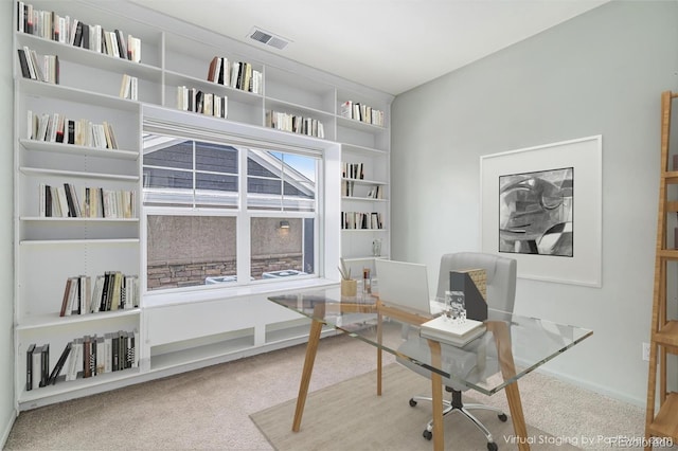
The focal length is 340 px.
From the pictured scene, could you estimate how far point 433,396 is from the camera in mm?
1461

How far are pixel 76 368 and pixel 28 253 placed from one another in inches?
35.4

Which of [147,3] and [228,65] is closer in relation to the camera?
[147,3]

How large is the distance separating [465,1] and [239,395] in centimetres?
336

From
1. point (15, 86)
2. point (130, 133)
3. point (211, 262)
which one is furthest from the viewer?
point (211, 262)

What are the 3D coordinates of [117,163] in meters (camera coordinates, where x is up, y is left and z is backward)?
(0.50, 1.81, -2.74)

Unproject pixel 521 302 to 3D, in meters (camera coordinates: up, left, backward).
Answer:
(-0.69, -1.64, -3.03)

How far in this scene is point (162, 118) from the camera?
295 cm

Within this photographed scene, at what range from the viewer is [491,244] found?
3.25 metres

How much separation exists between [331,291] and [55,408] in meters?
2.02

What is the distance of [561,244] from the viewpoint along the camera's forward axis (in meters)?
2.75

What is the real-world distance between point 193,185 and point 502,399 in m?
3.20

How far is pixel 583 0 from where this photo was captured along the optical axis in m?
2.49

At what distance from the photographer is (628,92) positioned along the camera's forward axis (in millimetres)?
2422

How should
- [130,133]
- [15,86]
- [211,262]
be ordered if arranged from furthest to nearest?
[211,262] > [130,133] > [15,86]

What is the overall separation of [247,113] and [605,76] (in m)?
3.07

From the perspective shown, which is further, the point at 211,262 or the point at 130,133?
the point at 211,262

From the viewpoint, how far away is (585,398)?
2.48 m

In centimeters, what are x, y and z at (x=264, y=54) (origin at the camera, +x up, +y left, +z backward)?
(164, 72, -323)

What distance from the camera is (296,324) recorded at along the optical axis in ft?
12.5

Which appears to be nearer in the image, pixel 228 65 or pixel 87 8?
pixel 87 8

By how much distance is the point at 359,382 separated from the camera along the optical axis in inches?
105

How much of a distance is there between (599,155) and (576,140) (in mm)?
203
